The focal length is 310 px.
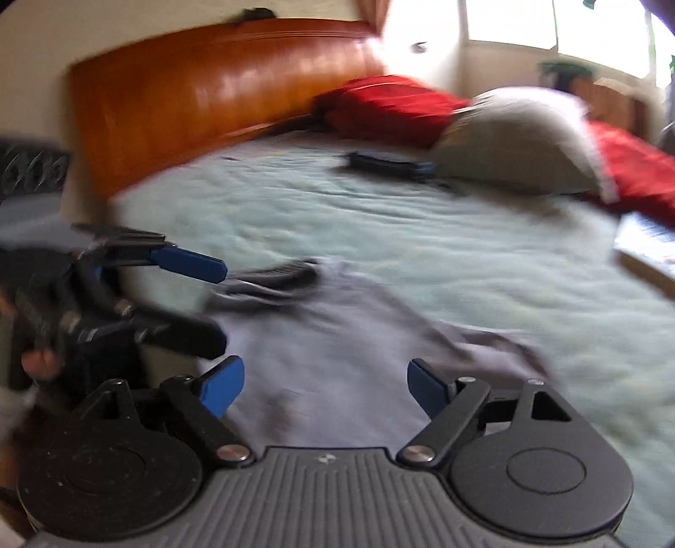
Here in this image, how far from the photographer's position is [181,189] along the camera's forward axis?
0.730m

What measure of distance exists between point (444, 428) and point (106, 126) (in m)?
1.202

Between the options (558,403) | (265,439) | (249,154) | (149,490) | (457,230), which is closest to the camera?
(149,490)

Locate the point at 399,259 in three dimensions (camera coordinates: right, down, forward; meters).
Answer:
(0.090, -0.039, 0.385)

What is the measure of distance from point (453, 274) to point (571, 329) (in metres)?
0.155

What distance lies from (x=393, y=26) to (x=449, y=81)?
0.719 meters

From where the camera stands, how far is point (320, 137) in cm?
107.3

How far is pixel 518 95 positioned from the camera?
0.627 meters

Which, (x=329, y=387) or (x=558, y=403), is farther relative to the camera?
(x=329, y=387)

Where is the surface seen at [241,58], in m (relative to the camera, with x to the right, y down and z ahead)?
(-0.339, -0.914, 0.956)

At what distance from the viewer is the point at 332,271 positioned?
0.339 metres

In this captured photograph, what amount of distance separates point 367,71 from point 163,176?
1.125 m

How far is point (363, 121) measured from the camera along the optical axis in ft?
3.085

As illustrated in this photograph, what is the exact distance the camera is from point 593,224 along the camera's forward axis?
0.426 metres

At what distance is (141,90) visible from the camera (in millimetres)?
789

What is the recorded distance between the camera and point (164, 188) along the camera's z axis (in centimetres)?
77.5

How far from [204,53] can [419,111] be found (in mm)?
821

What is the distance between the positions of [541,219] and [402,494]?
1.864ft

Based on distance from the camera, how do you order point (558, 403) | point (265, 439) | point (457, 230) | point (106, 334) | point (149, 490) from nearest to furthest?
point (149, 490) → point (558, 403) → point (106, 334) → point (265, 439) → point (457, 230)

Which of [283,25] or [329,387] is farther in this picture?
[283,25]

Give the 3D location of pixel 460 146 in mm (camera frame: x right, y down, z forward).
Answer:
(302, -327, 614)

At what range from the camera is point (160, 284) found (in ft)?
1.315

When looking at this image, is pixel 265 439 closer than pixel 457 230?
Yes
